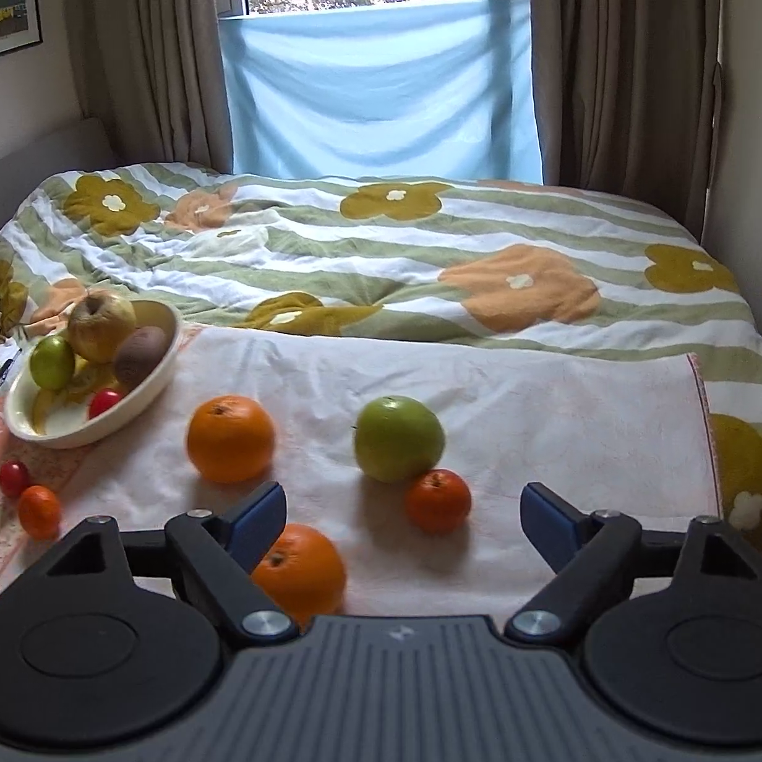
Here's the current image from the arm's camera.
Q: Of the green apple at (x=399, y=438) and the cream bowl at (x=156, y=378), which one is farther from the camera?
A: The cream bowl
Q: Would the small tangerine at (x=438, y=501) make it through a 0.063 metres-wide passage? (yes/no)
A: Yes
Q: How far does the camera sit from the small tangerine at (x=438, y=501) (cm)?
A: 24.3 centimetres
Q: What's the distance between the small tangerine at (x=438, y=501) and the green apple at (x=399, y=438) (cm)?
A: 4.2 centimetres
